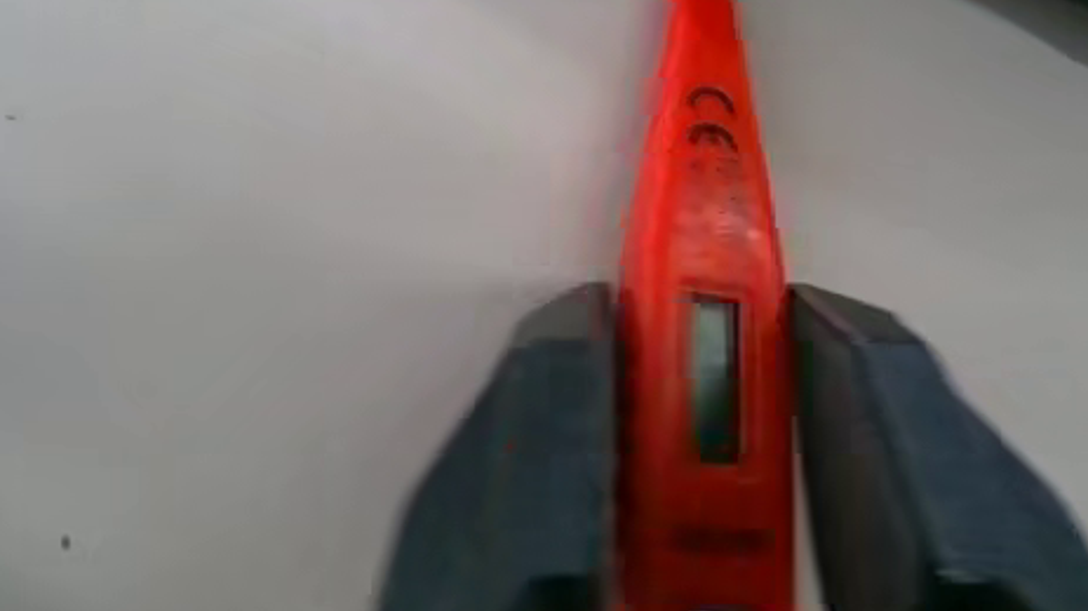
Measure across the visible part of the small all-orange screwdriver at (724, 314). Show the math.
Real size ≈ 1.7 cm
Opposite edges: (619, 314), (783, 314)
Size in pixels = 783 − 619 = 164 px
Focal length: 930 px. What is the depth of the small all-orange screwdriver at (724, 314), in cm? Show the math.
Distance = focal length × real size ÷ size in pixels = 930 × 1.7 ÷ 164 = 9.6 cm
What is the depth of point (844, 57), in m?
0.109
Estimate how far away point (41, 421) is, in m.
0.093
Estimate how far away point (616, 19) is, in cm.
10.9
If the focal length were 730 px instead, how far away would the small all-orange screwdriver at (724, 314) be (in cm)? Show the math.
Distance = focal length × real size ÷ size in pixels = 730 × 1.7 ÷ 164 = 7.6 cm
